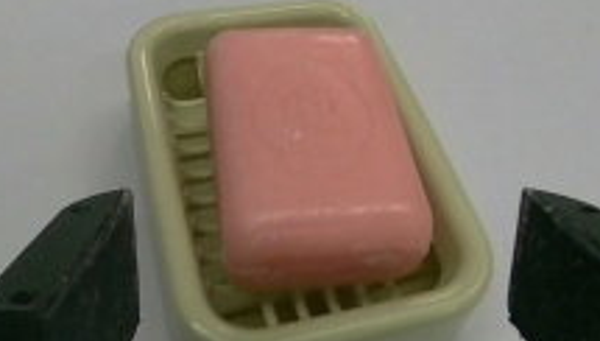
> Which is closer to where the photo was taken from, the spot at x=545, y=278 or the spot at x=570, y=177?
the spot at x=545, y=278
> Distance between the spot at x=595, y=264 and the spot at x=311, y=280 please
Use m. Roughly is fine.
0.08 m
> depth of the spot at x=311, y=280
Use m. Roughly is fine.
0.15 m
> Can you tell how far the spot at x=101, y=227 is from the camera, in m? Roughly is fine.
0.09 m
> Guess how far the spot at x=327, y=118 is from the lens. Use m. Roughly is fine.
0.17 m
